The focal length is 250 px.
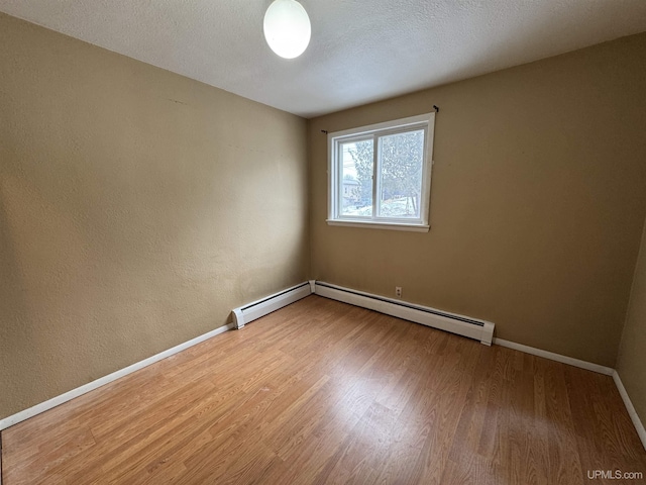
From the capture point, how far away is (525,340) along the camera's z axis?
216cm

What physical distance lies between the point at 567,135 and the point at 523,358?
176cm

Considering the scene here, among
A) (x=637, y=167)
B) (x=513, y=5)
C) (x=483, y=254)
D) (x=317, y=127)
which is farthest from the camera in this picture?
(x=317, y=127)

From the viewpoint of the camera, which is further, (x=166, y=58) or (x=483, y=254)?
(x=483, y=254)

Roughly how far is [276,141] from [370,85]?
3.91ft

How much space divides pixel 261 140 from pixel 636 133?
2970 millimetres

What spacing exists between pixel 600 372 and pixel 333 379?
6.56 feet

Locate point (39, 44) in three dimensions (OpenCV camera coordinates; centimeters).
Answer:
(-167, -116, 149)

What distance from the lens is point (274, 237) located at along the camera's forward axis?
3076 mm

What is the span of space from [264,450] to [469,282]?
6.96 ft

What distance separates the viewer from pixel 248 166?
8.79 ft

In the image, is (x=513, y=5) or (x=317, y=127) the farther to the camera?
(x=317, y=127)

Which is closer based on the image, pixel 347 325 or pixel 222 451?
pixel 222 451

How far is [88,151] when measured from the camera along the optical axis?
5.57ft

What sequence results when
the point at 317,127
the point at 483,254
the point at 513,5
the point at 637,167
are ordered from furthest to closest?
the point at 317,127, the point at 483,254, the point at 637,167, the point at 513,5

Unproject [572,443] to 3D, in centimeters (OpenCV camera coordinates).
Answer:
(136, 109, 138)

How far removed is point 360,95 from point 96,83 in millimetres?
2141

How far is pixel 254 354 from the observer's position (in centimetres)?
220

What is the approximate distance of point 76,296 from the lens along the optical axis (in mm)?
1715

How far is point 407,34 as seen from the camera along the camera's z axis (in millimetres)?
1603

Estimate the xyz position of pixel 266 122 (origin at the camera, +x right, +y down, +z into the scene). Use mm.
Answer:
(-623, -1331, 2814)

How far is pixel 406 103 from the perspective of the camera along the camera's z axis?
8.41 feet

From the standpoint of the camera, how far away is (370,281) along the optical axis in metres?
3.08
